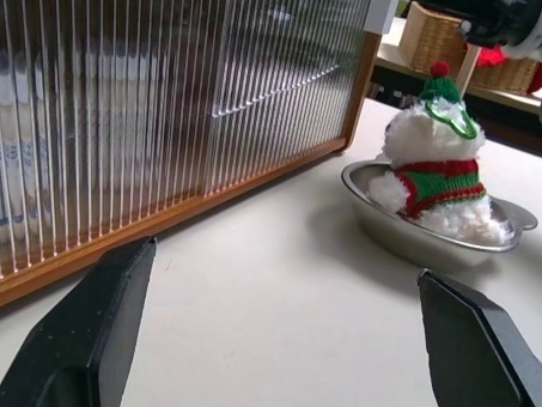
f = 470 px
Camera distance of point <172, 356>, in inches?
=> 9 inches
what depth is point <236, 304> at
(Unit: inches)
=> 11 inches
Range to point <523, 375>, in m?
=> 0.07 meters
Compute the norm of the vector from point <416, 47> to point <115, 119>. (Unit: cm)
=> 99 centimeters
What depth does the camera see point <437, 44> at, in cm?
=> 109 centimeters
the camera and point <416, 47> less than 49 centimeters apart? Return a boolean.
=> False
